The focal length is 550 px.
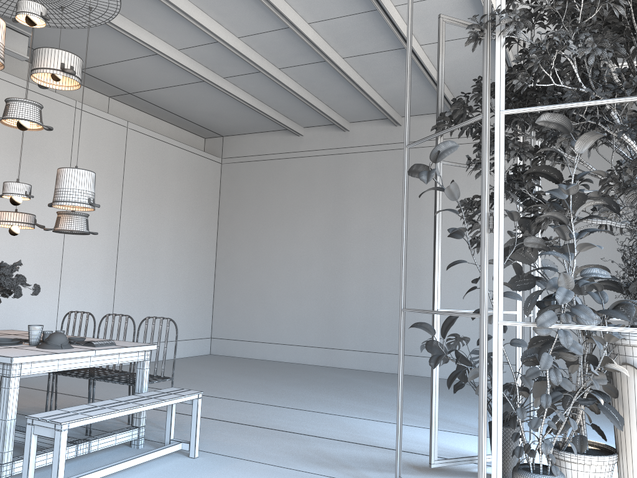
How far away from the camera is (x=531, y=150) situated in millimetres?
3777

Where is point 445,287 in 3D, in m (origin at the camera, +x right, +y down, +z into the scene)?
(2.04, 0.78, 8.83)

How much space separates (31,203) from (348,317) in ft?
17.0

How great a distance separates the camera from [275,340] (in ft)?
33.1

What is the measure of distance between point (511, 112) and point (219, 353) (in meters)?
8.69

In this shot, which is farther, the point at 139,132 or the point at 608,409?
the point at 139,132

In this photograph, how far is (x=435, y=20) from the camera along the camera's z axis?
6.15 meters

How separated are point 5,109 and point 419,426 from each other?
177 inches

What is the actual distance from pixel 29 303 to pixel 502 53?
263 inches

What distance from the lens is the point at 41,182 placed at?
744 cm

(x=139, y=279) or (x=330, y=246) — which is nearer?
(x=139, y=279)

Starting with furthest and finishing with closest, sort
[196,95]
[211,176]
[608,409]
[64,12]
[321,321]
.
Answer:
1. [211,176]
2. [321,321]
3. [196,95]
4. [64,12]
5. [608,409]

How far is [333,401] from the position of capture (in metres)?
6.45

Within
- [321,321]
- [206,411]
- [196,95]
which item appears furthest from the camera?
[321,321]

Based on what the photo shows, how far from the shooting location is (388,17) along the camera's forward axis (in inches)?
234

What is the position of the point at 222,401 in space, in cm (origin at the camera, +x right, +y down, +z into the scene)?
(-108, 183, 622)

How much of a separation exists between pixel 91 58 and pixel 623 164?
6.65 m

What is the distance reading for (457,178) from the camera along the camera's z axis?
352 inches

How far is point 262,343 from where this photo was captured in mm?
10197

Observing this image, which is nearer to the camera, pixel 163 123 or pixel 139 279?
pixel 139 279

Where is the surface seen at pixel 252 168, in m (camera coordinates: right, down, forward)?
(-1.29, -1.36, 10.73)

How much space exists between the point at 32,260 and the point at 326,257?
4669 mm

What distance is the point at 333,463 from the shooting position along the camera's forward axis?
408cm
